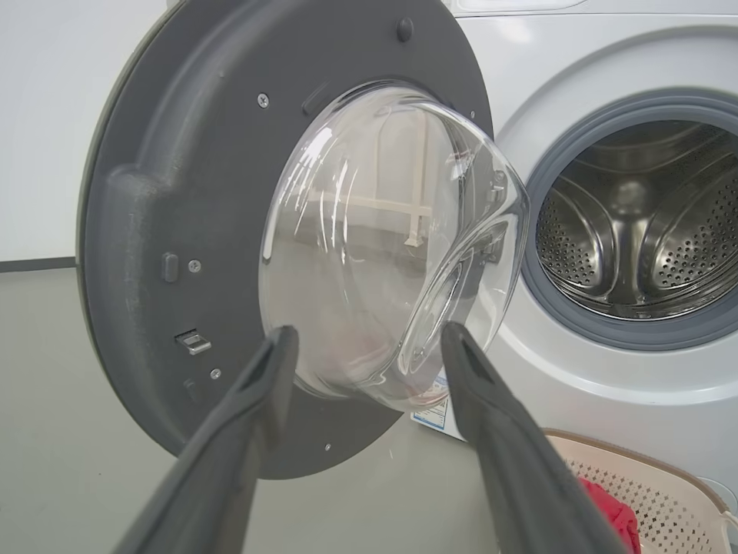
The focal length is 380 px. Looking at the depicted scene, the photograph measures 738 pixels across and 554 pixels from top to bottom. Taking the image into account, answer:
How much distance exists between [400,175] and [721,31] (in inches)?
15.03

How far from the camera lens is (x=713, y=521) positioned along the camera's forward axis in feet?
1.497

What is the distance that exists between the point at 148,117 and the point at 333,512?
0.602 metres

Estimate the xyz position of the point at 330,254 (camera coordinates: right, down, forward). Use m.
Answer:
(-0.024, -0.014, 0.239)

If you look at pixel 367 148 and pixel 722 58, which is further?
pixel 722 58

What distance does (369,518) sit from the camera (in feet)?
1.874

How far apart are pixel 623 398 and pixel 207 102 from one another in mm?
609

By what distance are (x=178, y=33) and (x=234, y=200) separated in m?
0.081

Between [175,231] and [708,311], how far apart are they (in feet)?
1.927

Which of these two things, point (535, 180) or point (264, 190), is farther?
point (535, 180)

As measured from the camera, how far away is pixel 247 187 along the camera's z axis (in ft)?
0.674

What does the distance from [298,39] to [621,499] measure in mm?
718

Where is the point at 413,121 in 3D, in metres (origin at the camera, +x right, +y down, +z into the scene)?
(0.032, -0.109, 0.260)

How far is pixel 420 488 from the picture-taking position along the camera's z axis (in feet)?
2.040

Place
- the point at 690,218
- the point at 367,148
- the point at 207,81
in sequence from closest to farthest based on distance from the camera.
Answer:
the point at 207,81
the point at 367,148
the point at 690,218

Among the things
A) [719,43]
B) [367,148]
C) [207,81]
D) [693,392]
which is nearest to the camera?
[207,81]

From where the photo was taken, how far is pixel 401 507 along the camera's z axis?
58.9 centimetres

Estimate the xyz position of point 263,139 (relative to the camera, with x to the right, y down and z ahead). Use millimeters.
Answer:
(-58, -76, 205)

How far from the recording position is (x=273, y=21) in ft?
0.633

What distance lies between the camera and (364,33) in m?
0.239

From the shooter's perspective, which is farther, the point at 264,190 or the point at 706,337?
the point at 706,337

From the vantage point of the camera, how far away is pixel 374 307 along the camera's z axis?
0.264 meters

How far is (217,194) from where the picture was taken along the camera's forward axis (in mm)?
194
